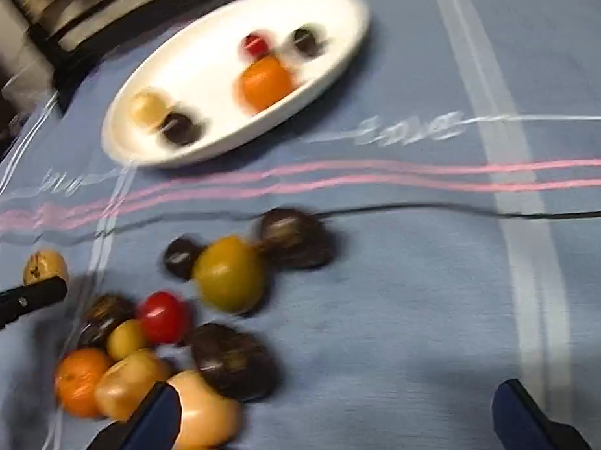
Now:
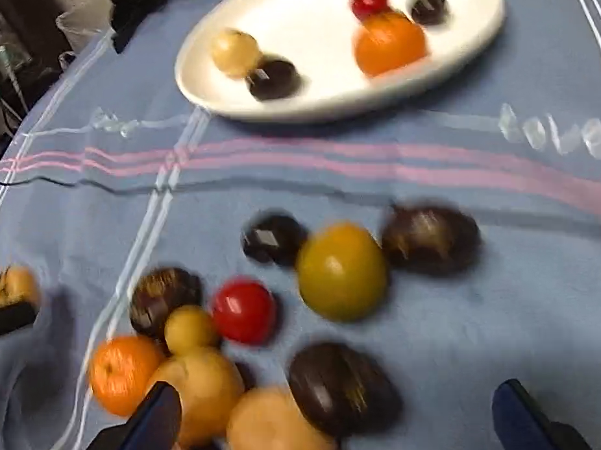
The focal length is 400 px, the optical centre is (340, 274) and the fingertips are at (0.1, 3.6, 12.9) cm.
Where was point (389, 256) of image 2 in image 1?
[265, 256]
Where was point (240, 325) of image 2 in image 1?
[161, 328]
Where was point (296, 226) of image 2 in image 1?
[197, 245]
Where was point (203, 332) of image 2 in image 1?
[138, 339]
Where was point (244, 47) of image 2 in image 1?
[155, 104]
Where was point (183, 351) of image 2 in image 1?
[124, 355]
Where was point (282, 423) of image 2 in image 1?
[192, 393]
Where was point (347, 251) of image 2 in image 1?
[227, 255]
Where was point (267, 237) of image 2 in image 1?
[179, 258]
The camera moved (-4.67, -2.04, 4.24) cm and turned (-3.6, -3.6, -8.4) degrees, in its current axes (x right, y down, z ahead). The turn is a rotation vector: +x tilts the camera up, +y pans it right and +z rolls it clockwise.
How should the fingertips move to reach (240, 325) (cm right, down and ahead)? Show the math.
Same point in image 1: (161, 328)
Lens distortion: too large to triangulate
Estimated depth ~ 17.9 cm
Right of the camera = (x - centre x) * depth / focal length = (240 - 340) * 17.9 / 400 = -4.5 cm
Down from the camera = (y - centre y) * depth / focal length = (325 - 274) * 17.9 / 400 = 2.3 cm
From the fingertips = (right, down, depth) - fingertips = (-4.5, 2.3, 17.9) - (0.1, 3.6, 12.9) = (-4.6, -1.3, 5.0) cm
Between the fingers? no
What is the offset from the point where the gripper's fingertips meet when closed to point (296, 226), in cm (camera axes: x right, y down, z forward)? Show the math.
Same point in image 1: (197, 245)
Lens distortion: too large to triangulate
Estimated depth ~ 20.1 cm
Right of the camera = (x - centre x) * depth / focal length = (296 - 340) * 20.1 / 400 = -2.2 cm
Down from the camera = (y - centre y) * depth / focal length = (226 - 274) * 20.1 / 400 = -2.4 cm
From the fingertips = (right, down, depth) - fingertips = (-2.2, -2.4, 20.1) - (0.1, 3.6, 12.9) = (-2.3, -6.0, 7.2) cm
Between the fingers? no
